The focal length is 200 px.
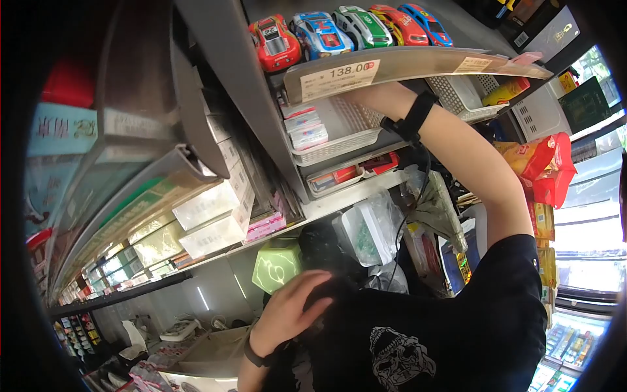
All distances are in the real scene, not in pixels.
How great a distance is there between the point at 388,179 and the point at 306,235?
2.113 feet

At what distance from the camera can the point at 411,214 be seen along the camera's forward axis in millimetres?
741

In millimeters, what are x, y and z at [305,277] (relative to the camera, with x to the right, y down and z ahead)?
(-37, 118, 282)

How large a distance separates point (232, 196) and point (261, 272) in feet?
3.063

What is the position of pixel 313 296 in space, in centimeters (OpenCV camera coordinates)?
(-12.0, 70.5, 131.5)

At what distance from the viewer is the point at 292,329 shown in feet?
0.819

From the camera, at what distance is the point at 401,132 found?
236 millimetres

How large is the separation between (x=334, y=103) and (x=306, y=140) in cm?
14.8

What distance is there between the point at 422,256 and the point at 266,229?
1.009m

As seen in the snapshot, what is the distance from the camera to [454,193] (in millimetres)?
497

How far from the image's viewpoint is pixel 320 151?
0.320 m

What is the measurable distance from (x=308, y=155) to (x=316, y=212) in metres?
0.355

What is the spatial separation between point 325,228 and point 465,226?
2.484 ft

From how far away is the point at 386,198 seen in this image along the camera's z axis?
62.6 centimetres

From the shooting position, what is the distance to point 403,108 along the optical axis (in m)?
0.211

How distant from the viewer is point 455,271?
0.613 m

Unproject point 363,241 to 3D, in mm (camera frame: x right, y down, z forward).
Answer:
(108, 146, 655)

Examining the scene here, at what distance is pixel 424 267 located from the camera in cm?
100.3
